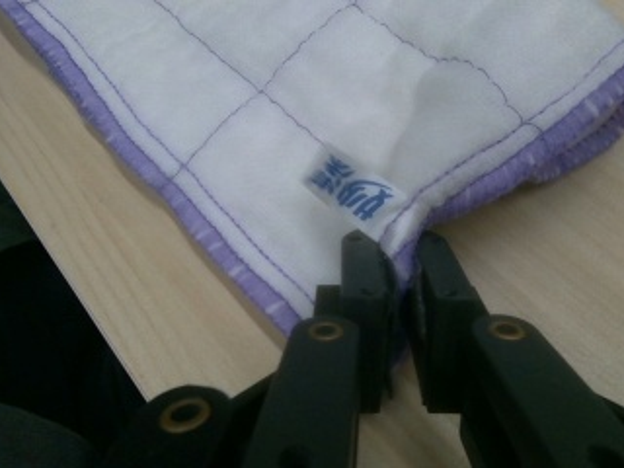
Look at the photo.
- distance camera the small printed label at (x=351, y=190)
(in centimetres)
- 9.8 cm, roughly.
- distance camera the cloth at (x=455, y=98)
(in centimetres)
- 9.9 cm, roughly.
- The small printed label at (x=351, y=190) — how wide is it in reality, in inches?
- About 0.4 in, judging by the image.
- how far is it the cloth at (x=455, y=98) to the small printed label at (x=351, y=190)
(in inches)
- ~1.3 in
